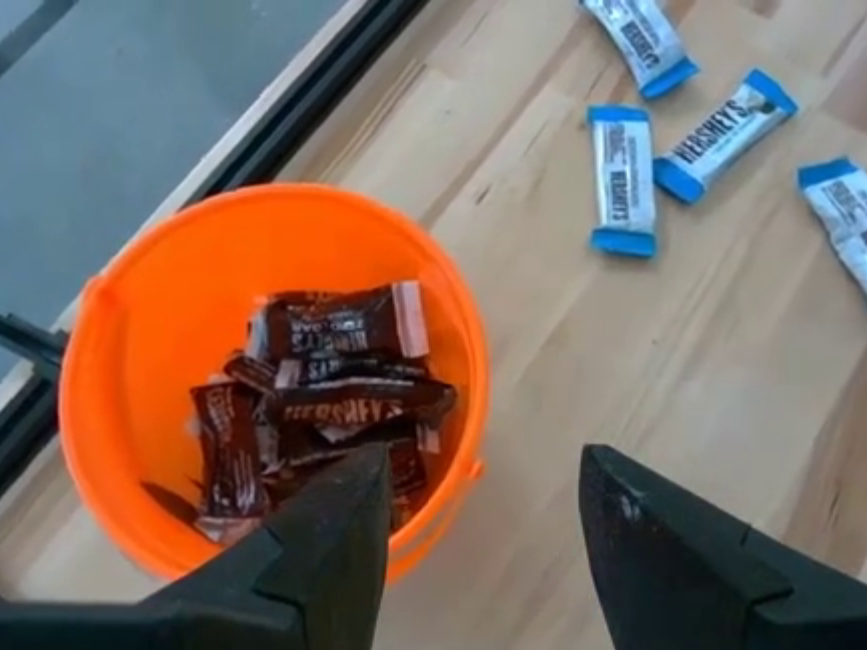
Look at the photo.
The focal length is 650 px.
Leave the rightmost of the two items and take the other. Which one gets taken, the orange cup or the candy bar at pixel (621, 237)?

the orange cup

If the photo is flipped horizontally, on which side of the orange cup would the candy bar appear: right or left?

left

